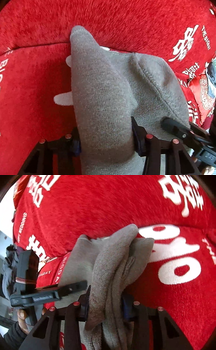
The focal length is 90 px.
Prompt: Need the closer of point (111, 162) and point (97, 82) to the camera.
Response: point (111, 162)

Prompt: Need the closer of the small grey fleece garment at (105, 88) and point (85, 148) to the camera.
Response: point (85, 148)

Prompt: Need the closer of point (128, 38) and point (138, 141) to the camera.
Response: point (138, 141)

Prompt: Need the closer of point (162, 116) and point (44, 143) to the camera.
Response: point (44, 143)

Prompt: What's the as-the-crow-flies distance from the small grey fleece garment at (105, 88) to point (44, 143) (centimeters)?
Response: 8.6 cm

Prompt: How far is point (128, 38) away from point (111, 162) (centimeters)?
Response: 23.3 cm

